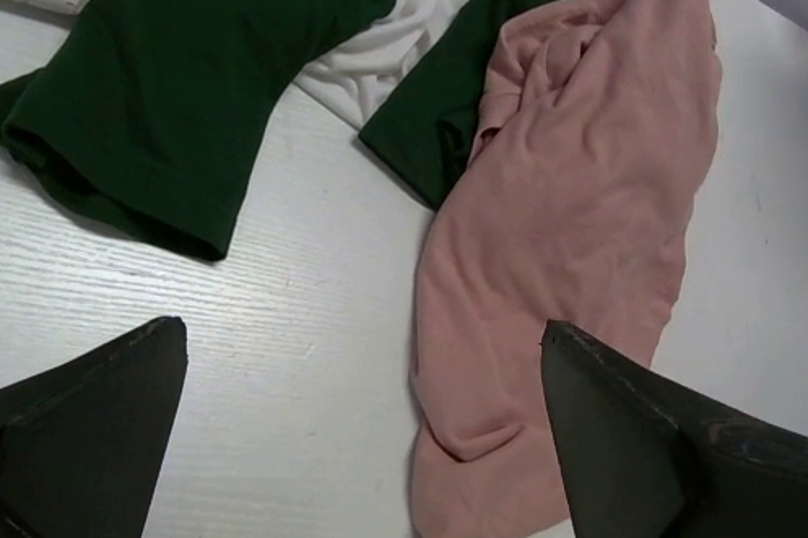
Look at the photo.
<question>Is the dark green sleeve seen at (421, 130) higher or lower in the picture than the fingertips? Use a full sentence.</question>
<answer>In the picture, the dark green sleeve seen at (421, 130) appears higher than the fingertips.</answer>
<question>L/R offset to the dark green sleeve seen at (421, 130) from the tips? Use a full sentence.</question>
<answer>The lateral offset of the dark green sleeve seen at (421, 130) from the gripper fingertips is 2.8 centimetres to the right.</answer>
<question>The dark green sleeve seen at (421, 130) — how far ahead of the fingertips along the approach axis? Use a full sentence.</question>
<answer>In the pointing direction, the distance still to close between the jaws and the dark green sleeve seen at (421, 130) is 23.1 centimetres.</answer>
